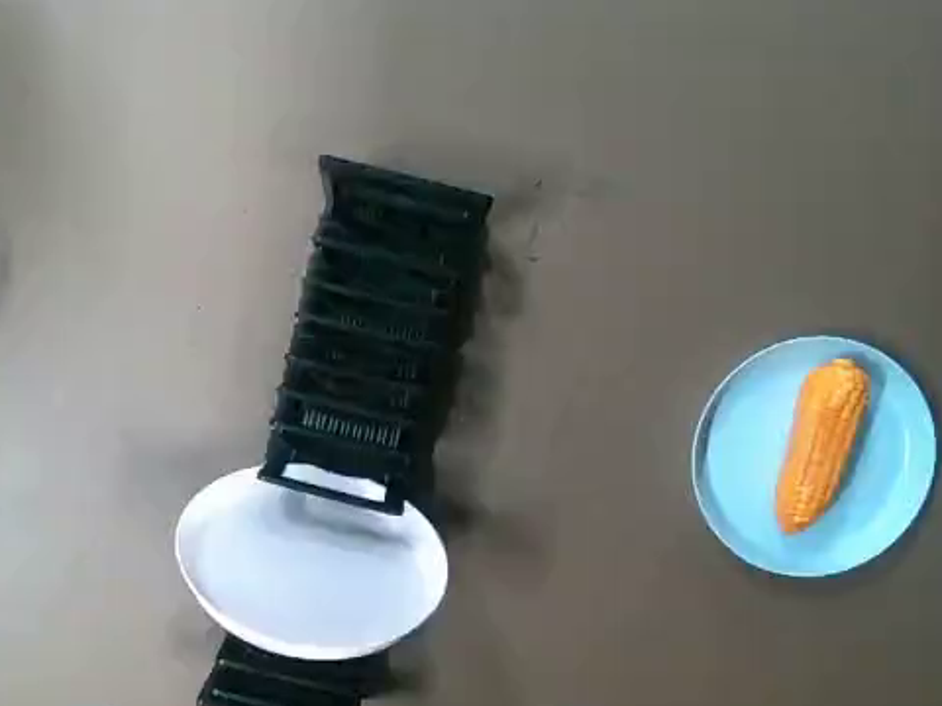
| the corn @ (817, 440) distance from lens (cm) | 55.1 |
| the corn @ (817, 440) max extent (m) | 0.132 |
